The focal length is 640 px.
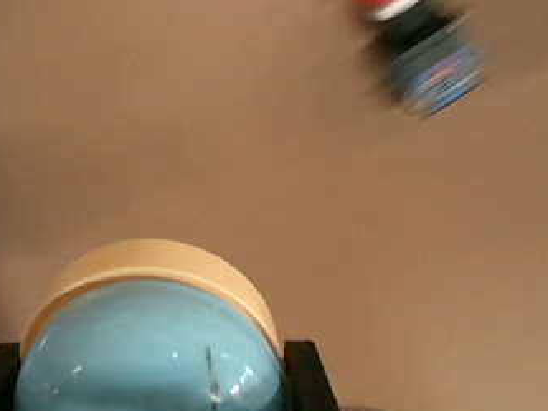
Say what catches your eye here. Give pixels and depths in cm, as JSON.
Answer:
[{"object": "blue bell", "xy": [147, 396], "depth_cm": 12.2}]

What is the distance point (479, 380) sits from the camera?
48.0cm

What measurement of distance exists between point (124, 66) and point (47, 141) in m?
0.054

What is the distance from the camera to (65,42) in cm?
28.6

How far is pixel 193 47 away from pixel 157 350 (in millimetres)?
210

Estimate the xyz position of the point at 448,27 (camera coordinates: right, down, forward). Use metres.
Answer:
(0.082, -0.085, 0.308)

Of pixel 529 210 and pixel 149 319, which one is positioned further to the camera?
pixel 529 210

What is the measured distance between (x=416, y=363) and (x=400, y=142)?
0.168 metres

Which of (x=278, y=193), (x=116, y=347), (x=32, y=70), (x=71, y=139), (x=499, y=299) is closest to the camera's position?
(x=116, y=347)

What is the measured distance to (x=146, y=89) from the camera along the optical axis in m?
0.309

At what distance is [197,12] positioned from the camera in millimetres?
298

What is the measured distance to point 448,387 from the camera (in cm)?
47.4

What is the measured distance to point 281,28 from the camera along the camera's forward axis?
1.029ft

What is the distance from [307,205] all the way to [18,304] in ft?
0.560

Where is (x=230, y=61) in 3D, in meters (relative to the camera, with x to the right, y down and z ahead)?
(-0.022, -0.072, 0.315)

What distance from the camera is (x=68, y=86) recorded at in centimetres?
29.7

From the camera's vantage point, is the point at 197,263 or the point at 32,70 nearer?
the point at 197,263

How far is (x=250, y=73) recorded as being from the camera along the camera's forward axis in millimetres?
321
